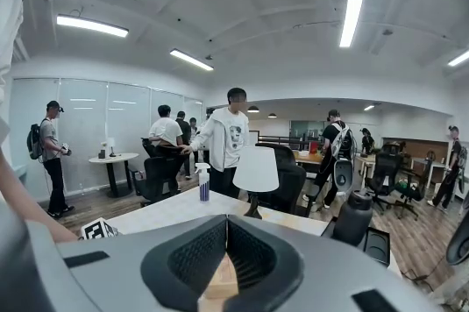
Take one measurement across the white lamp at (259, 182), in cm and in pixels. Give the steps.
True size ~ 19.3 cm
Opposite edges: (233, 182), (278, 182)
Size in the image = 278 - 233 = 45 px
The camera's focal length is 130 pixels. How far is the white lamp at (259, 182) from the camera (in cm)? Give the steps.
Distance = focal length * true size / size in the image = 130 * 19.3 / 45 = 55.8 cm
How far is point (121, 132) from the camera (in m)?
2.55
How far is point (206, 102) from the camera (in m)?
4.64
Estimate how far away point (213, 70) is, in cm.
427.0
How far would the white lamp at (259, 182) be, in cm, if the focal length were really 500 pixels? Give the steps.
Distance = focal length * true size / size in the image = 500 * 19.3 / 45 = 214.4 cm
